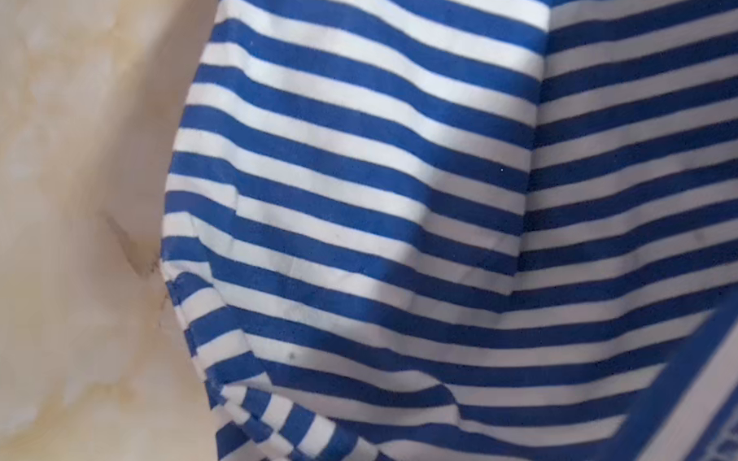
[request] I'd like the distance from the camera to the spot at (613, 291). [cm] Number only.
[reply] 14.1
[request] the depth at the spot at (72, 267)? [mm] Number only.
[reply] 151
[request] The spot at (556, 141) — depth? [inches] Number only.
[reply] 5.4
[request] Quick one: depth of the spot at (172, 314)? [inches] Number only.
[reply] 6.0
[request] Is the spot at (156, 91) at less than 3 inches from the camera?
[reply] No
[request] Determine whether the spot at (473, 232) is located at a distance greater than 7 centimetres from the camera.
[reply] Yes
